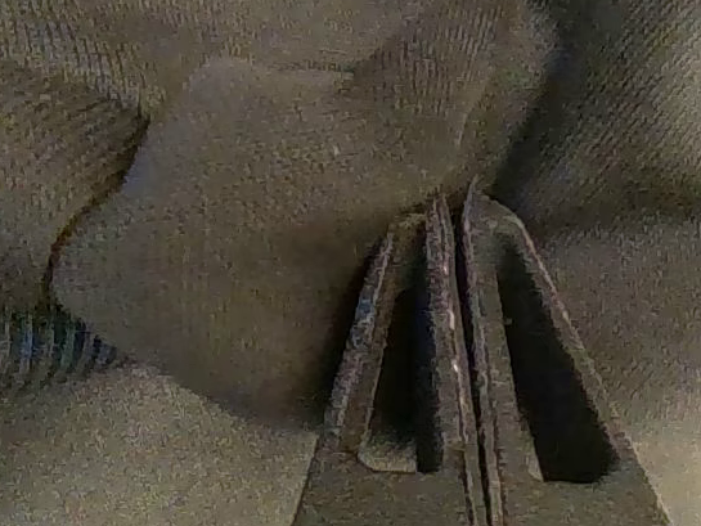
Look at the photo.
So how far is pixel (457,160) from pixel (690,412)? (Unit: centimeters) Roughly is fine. 6
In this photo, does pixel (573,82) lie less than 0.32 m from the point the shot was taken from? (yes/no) yes
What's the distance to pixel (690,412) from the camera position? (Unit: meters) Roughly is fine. 0.14
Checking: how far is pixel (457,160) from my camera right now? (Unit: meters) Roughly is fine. 0.13
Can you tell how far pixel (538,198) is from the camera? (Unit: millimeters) 132
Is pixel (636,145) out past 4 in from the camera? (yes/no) yes
